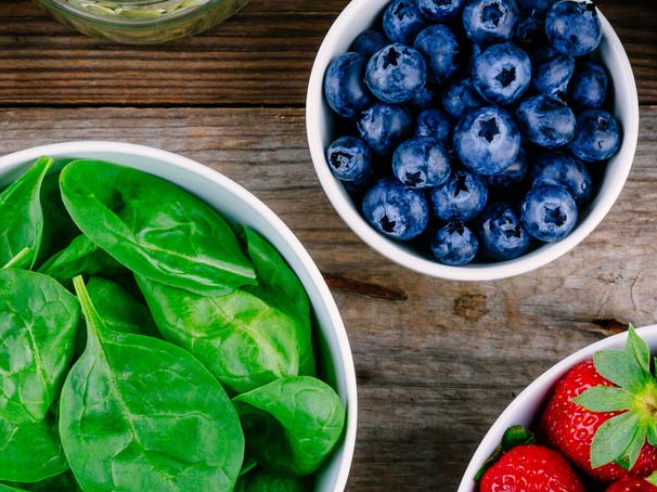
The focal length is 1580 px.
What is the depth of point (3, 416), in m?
0.401
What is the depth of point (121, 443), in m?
0.403
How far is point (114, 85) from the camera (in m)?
0.479
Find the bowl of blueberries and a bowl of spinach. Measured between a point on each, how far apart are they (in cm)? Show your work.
Bowl of blueberries: pixel (472, 117), depth ≈ 42.1 cm
Bowl of spinach: pixel (93, 406), depth ≈ 40.2 cm
Difference in the image plane ≈ 12.4 cm
Depth difference = 42.1 - 40.2 = 1.9 cm
Total distance = √(difference in the image plane² + depth difference²) = √(12.4² + 1.9²) = 12.5 cm
